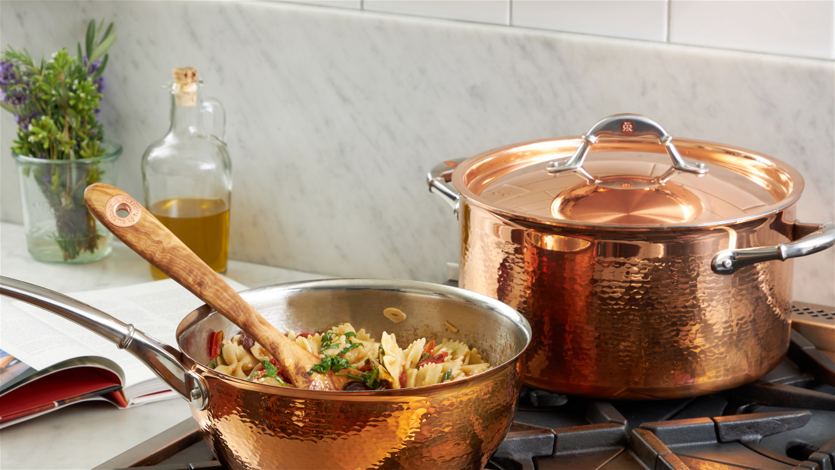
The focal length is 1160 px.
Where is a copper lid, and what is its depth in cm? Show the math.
Position in the image: (628, 180)
Edge pixels: (453, 175), (801, 182)
Span in pixels = sqrt((801 - 453)^2 + (182 - 175)^2) = 348 px
Real span ≈ 26.0 cm
Distance from the camera = focal length * real span / span in pixels = 1160 * 26.0 / 348 = 86.7 cm
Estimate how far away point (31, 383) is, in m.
0.93
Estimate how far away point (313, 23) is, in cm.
115.4
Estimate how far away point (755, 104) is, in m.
0.98
